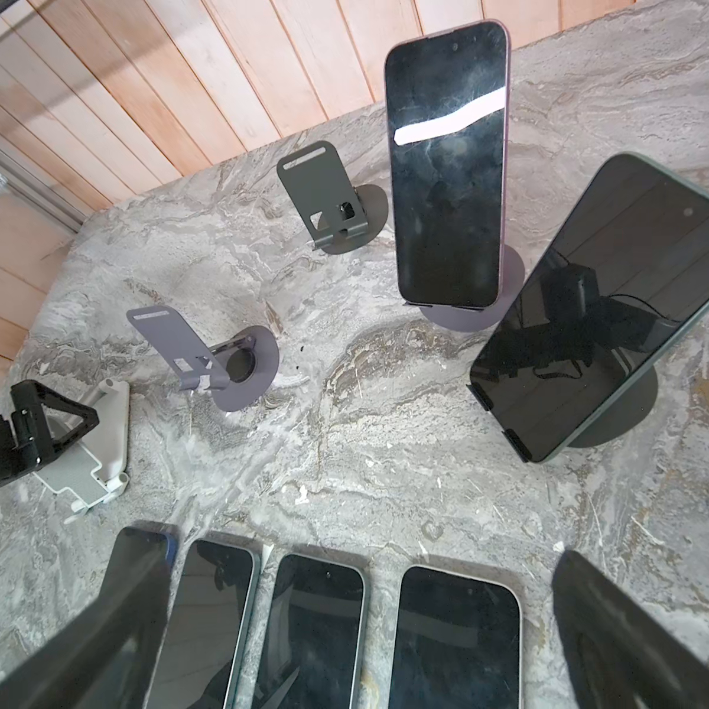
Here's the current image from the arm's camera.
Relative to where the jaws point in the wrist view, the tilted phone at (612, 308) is 2cm up.
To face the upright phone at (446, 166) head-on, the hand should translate 6cm right and 7cm up.
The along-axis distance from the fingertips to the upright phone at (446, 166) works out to 20cm.
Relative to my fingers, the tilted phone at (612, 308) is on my right.
